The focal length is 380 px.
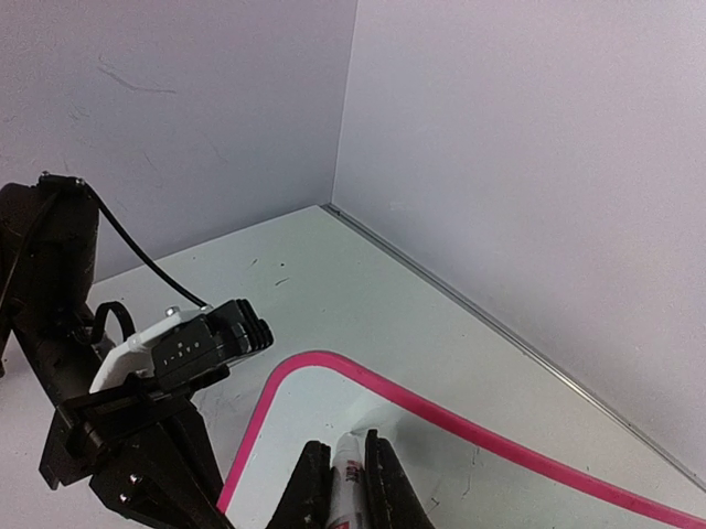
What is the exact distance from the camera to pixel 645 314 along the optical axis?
37.3 centimetres

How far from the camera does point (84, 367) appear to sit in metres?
0.171

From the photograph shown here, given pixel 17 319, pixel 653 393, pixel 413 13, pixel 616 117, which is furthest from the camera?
pixel 413 13

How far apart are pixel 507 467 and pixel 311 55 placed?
0.621 m

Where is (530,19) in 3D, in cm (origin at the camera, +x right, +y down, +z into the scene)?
(22.8, -30.4, 36.4)

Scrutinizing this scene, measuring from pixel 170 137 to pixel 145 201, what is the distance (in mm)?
102

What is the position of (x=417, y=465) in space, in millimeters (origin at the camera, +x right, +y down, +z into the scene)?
(27, 75, 127)

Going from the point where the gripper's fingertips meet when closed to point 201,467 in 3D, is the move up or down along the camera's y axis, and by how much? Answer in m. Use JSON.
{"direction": "down", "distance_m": 0.054}

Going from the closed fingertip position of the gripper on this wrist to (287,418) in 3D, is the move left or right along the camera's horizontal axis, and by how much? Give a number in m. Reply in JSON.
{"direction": "left", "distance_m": 0.026}

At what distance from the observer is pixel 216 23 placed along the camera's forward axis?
0.430 m

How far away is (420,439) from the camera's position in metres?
0.128

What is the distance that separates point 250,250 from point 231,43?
1.068 ft

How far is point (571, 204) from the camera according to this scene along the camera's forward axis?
417 millimetres

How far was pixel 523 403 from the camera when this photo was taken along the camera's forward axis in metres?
0.424

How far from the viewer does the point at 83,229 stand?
0.163 metres

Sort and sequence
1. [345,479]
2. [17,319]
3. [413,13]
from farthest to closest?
[413,13] → [17,319] → [345,479]

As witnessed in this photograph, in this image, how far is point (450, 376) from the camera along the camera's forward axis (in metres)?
0.451

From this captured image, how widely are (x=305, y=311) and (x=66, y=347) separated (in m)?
0.356

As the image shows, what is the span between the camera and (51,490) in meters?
0.252

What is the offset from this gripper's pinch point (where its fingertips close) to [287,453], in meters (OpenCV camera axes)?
(-0.027, 0.028, 0.052)

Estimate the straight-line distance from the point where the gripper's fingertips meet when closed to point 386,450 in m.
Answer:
0.015

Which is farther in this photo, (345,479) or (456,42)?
(456,42)

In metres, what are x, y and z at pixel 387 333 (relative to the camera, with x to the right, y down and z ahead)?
(0.056, 0.091, 0.499)

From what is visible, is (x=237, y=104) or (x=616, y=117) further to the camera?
(x=237, y=104)

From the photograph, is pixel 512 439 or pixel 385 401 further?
pixel 512 439

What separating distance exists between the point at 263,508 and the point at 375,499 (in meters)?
0.115

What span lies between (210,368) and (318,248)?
19.47 inches
